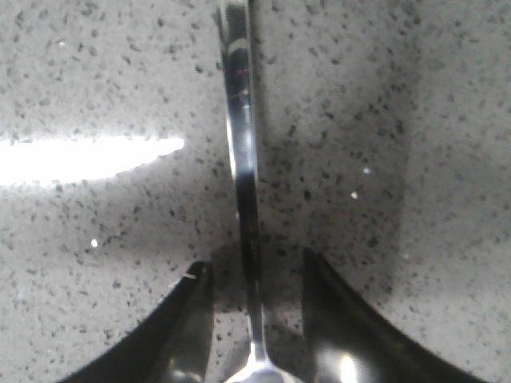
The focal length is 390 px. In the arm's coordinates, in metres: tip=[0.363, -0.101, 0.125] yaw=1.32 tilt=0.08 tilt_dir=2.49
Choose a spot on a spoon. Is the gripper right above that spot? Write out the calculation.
Spoon: pixel (243, 184)
Where the gripper would land: (261, 271)
Offset right in the image ≈ -0.004 m
Offset up in the image ≈ 0.029 m
Image right, in the arm's axes = (cos(yaw), sin(yaw)) = (cos(1.32), sin(1.32)) = (0.248, 0.969)
Image up, in the arm's axes = (-sin(yaw), cos(yaw)) = (-0.969, 0.248)
Move = offset right × image right + offset up × image up = -0.004 × (0.248, 0.969) + 0.029 × (-0.969, 0.248) = (-0.029, 0.003) m
New position = tip + move = (0.363, -0.101) + (-0.029, 0.003) = (0.334, -0.098) m
Length of the move = √((-0.029)² + 0.003²) = 0.029 m
Lined up (within 0.02 m)? 0.029 ≥ 0.02, so no
